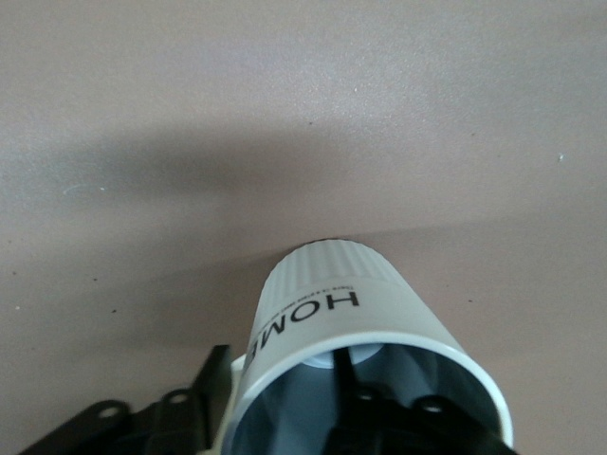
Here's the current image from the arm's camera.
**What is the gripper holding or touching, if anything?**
The gripper has its black fingers on either side of the wall of a white cup, with one finger inside it.

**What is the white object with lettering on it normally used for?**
It is normally used for holding drinks.

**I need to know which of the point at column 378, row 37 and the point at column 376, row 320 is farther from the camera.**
point at column 378, row 37

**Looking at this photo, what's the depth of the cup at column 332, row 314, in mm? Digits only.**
113

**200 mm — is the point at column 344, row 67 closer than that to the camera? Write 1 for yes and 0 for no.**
1

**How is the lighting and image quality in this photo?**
The lighting is dim and uneven with soft shadows, and the image looks slightly soft and grainy.

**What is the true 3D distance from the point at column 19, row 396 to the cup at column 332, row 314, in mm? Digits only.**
210

